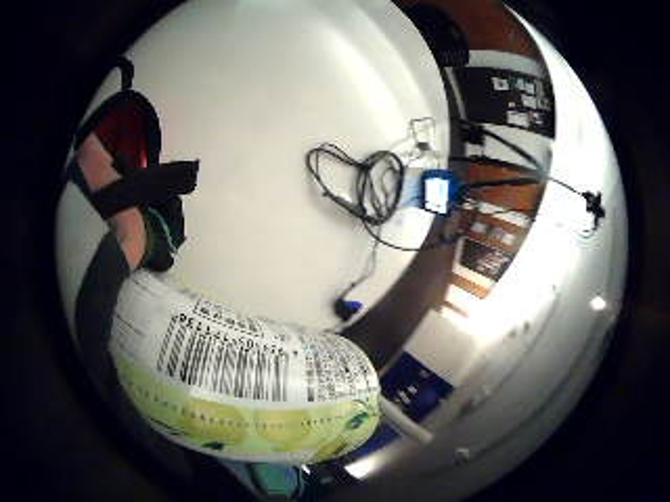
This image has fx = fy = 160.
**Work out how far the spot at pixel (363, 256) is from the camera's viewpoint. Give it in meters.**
0.376m

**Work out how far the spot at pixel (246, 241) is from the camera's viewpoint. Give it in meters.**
0.201m

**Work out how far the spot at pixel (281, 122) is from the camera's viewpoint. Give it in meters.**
0.177m

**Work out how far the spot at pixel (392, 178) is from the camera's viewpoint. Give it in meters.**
0.356m

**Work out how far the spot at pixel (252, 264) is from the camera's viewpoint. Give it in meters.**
0.216m

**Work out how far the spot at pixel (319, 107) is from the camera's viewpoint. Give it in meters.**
0.199m

